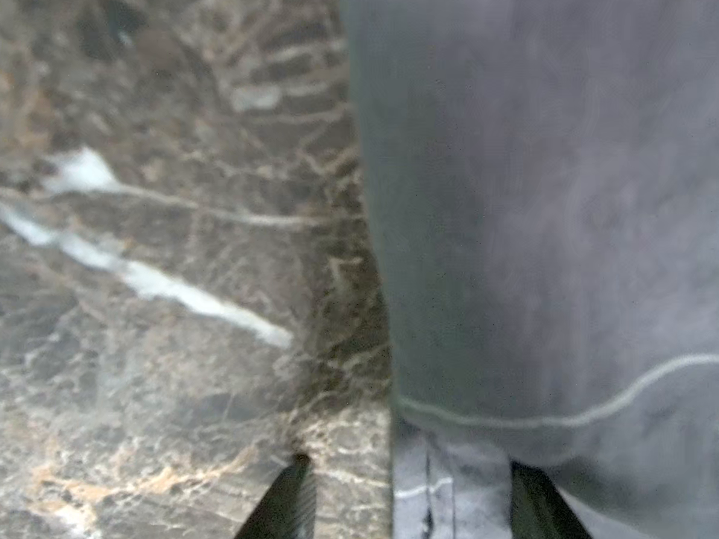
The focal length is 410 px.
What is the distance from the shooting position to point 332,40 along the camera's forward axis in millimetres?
54

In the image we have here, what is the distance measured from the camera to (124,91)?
0.205 feet

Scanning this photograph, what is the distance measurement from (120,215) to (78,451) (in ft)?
0.21

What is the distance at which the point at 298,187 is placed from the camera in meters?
0.07

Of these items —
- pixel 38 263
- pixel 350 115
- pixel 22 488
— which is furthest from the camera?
pixel 22 488

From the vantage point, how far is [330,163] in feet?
0.20

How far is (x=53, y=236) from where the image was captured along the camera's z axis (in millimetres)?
77

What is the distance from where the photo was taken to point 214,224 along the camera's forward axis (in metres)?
0.07

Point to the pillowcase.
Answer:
(661,187)

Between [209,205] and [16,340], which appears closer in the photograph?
[209,205]

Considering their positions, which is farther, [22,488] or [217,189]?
[22,488]

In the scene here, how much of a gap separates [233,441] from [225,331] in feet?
0.10

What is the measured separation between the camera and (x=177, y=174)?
0.221ft

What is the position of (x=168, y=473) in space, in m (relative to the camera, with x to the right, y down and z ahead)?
(-0.045, 0.046, 0.107)

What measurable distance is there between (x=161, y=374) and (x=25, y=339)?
0.03m

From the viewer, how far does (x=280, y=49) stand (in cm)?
5.6

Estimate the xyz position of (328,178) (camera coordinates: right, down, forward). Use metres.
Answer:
(-0.004, -0.013, 0.063)

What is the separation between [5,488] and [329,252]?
0.362ft
